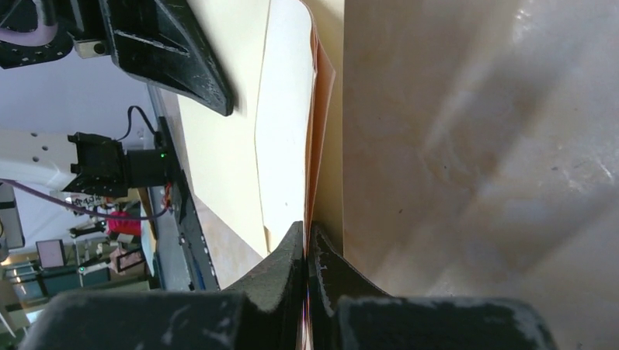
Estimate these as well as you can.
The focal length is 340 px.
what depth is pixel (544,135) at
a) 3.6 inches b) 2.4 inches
a
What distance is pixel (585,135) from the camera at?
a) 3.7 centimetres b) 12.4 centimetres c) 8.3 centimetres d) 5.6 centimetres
c
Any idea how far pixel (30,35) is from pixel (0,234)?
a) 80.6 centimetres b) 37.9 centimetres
a
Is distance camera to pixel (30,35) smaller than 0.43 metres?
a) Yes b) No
a
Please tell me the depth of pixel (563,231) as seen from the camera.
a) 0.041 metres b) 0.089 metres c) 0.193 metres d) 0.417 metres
b
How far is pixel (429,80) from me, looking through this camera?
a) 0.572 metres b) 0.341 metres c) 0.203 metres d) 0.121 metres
d
